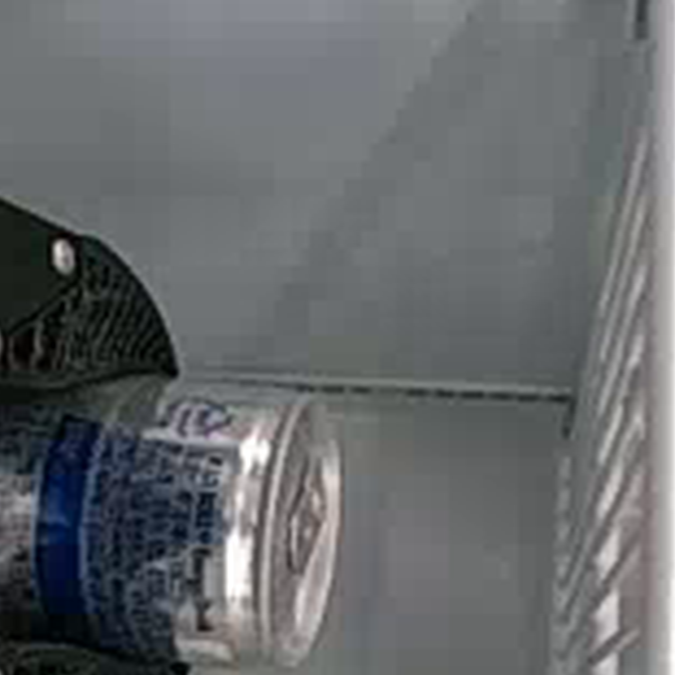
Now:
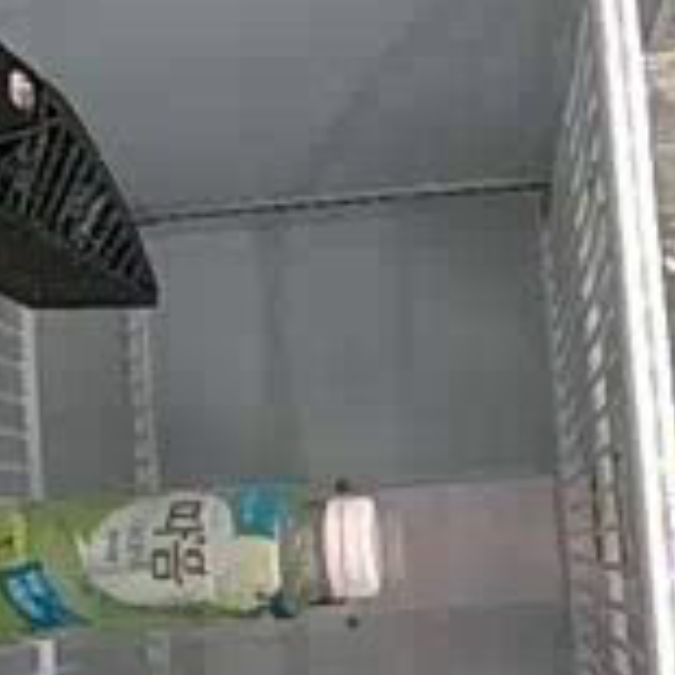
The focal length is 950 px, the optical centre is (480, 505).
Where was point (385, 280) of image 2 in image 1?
[349, 491]
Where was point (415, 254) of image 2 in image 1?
[394, 463]
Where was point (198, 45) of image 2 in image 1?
[73, 137]
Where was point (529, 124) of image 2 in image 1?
[554, 315]
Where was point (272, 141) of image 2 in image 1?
[205, 294]
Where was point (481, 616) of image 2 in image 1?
out of view
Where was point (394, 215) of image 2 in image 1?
[373, 410]
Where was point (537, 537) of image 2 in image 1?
out of view
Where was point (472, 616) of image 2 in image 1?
out of view
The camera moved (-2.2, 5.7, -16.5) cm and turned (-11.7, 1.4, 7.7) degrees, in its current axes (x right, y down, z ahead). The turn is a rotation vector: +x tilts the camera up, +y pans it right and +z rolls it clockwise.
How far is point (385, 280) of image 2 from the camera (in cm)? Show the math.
Same point in image 1: (349, 491)
Lens distortion: small
With the camera's turn undone = (349, 491) rotated by (11.7, -1.4, -7.7) degrees = (308, 314)
Parallax in x = 308 − 385 = -77 px
Pixels from centre = 308 − 480 = -172 px
Depth = (focal length × move right − pixels from centre × move ahead) / parallax = (950 × (-2.2) − (-172) × (-16.5)) / (-77) = (-2090 − 2838) / (-77) = -4928 / (-77) = 64.0 cm
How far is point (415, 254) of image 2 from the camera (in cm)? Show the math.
Same point in image 1: (394, 463)
Lens distortion: small
With the camera's turn undone = (394, 463) rotated by (11.7, -1.4, -7.7) degrees = (349, 278)
Parallax in x = 349 − 415 = -66 px
Pixels from centre = 349 − 480 = -131 px
Depth = (focal length × move right − pixels from centre × move ahead) / parallax = (950 × (-2.2) − (-131) × (-16.5)) / (-66) = (-2090 − 2161.5) / (-66) = -4251.5 / (-66) = 64.4 cm
